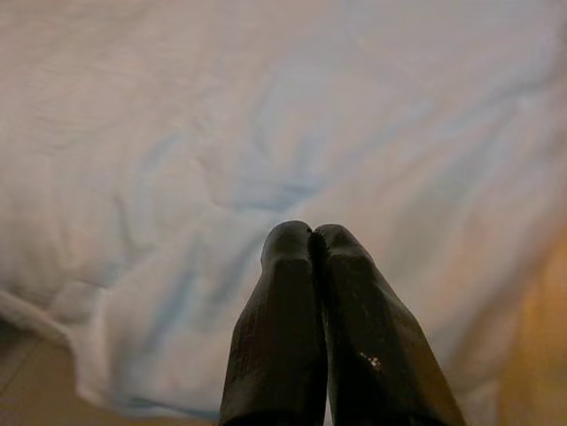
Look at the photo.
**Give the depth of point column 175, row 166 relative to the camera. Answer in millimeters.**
~211 millimeters

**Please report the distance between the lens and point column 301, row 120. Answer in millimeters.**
~194 millimeters

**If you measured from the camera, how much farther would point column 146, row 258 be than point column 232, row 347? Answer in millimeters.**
~144 millimeters

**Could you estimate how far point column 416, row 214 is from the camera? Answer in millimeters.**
~146 millimeters

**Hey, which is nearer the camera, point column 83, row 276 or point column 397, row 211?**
Point column 397, row 211

